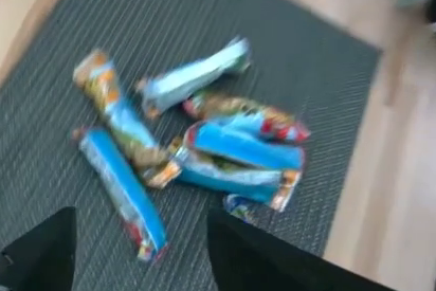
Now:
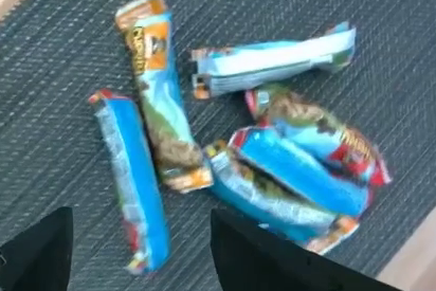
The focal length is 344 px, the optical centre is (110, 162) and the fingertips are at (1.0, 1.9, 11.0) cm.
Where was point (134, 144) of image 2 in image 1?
[114, 159]
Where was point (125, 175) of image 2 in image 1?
[114, 184]
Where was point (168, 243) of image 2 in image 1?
[165, 232]
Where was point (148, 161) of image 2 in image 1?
[129, 170]
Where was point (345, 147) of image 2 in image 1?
[268, 121]
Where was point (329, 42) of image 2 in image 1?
[229, 52]
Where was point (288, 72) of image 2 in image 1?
[208, 80]
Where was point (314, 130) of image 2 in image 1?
[242, 115]
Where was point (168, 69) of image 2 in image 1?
[122, 101]
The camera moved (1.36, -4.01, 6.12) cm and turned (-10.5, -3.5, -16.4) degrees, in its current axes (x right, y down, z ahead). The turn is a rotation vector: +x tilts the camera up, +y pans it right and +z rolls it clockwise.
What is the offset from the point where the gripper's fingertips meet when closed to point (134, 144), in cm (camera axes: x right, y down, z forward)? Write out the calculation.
Same point in image 1: (114, 159)
Lens distortion: small
Corrected for the turn = (114, 159) rotated by (10.5, 3.5, 16.4) degrees = (145, 100)
Disparity in y = 100 - 144 = -44 px
Pixels from centre = 100 - 162 = -62 px
Depth = (focal length * move down - pixels from centre * move ahead) / disparity = (344 * (-4.01) - (-62) * 6.12) / (-44) = (-1379.44 - (-379.44)) / (-44) = -1000 / (-44) = 22.7 cm
Right of the camera = (x - centre x) * depth / focal length = (134 - 110) * 22.7 / 344 = 1.6 cm
Down from the camera = (y - centre y) * depth / focal length = (144 - 162) * 22.7 / 344 = -1.2 cm
From the fingertips = (right, down, depth) - fingertips = (1.6, -1.2, 22.7) - (1.0, 1.9, 11.0) = (0.6, -3.1, 11.7) cm
Between the fingers? no
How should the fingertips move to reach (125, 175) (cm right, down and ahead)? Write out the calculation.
Same point in image 1: (114, 184)
Lens distortion: small
Corrected for the turn = (114, 184) rotated by (10.5, 3.5, 16.4) degrees = (137, 125)
Disparity in y = 125 - 175 = -50 px
Pixels from centre = 125 - 162 = -37 px
Depth = (focal length * move down - pixels from centre * move ahead) / disparity = (344 * (-4.01) - (-37) * 6.12) / (-50) = (-1379.44 - (-226.44)) / (-50) = -1153 / (-50) = 23.1 cm
Right of the camera = (x - centre x) * depth / focal length = (125 - 110) * 23.1 / 344 = 1.0 cm
Down from the camera = (y - centre y) * depth / focal length = (175 - 162) * 23.1 / 344 = 0.9 cm
From the fingertips = (right, down, depth) - fingertips = (1.0, 0.9, 23.1) - (1.0, 1.9, 11.0) = (0.0, -1.0, 12.1) cm
Between the fingers? no
